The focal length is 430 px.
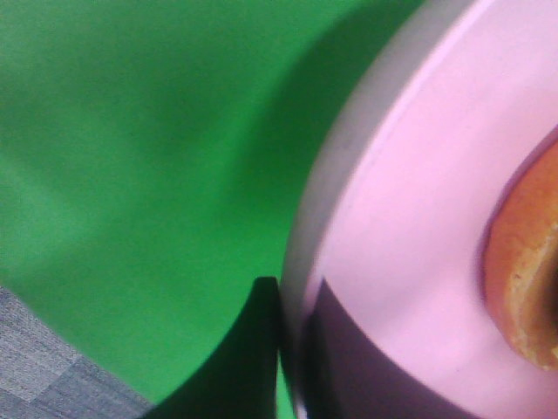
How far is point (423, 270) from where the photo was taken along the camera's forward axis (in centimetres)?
13.8

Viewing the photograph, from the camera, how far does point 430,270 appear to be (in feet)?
0.457

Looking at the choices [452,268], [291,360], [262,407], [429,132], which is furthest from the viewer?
[452,268]

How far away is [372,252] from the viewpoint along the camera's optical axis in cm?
12.4

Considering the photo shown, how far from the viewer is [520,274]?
139 mm

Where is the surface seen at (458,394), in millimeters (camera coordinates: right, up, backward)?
(64, -72, -157)

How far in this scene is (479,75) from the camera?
11.4 centimetres

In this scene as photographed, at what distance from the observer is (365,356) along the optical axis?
0.258 feet

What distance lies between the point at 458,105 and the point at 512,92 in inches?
0.74

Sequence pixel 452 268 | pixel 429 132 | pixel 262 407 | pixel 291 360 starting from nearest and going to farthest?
pixel 262 407
pixel 291 360
pixel 429 132
pixel 452 268

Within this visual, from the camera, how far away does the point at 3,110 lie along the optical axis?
0.450ft

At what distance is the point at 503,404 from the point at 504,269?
0.197 ft

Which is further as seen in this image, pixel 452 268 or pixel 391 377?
pixel 452 268

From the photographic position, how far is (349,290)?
0.124 metres

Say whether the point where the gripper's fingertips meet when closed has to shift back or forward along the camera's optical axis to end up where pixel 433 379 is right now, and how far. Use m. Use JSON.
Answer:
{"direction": "forward", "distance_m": 0.031}

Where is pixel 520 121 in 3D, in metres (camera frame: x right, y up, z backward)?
(0.071, 0.021, -0.130)

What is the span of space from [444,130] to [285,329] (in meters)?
0.067

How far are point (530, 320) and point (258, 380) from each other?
0.117 meters

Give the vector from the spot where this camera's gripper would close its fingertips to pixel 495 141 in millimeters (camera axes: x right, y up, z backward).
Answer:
(64, 47, -9)

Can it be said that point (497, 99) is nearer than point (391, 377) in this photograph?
No

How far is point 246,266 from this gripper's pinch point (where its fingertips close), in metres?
0.084

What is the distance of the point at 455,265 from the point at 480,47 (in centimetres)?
7.0

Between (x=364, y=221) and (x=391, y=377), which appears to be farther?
(x=364, y=221)

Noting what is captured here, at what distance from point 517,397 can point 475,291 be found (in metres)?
0.051

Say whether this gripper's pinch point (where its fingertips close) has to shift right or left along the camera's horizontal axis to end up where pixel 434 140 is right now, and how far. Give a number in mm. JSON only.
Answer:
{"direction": "right", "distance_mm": 42}

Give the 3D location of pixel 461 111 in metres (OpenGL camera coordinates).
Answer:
(0.049, 0.022, -0.118)

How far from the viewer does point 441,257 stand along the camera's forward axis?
140mm
